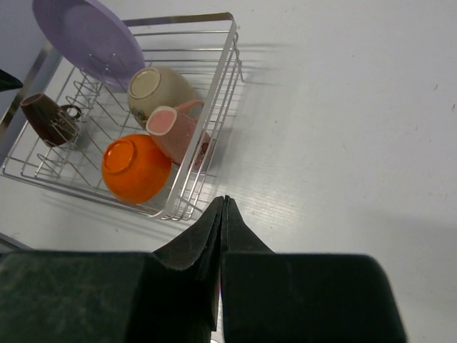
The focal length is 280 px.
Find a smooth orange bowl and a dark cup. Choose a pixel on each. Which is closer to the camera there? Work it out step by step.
Smooth orange bowl: at (136, 167), depth: about 40.4 cm
Dark cup: at (50, 119), depth: about 50.1 cm
Compare the depths: 40.4 < 50.1
Answer: smooth orange bowl
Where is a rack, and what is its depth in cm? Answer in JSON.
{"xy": [196, 46], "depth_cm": 56.2}
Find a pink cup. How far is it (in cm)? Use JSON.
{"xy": [170, 128], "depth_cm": 35.8}
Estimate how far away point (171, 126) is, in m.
0.358
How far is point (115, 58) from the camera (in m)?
0.507
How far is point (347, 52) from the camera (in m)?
0.443
